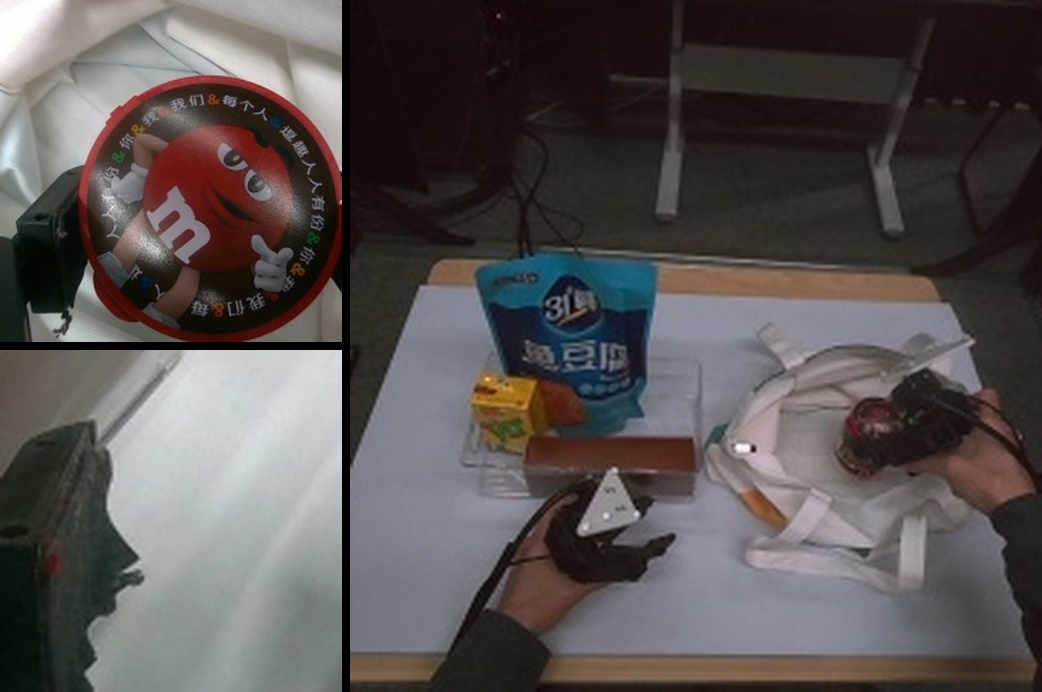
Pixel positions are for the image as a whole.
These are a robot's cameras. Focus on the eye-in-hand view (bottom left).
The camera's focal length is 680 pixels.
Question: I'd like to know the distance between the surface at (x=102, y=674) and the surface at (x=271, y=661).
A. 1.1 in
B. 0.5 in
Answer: A.

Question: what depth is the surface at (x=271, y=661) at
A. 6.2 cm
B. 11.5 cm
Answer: B.

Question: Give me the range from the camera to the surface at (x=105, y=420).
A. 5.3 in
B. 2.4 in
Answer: A.

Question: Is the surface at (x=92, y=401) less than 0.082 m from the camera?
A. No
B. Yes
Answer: A.

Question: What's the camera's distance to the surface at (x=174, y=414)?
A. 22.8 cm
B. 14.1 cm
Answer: B.

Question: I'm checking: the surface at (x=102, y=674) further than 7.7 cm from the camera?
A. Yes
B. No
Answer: A.

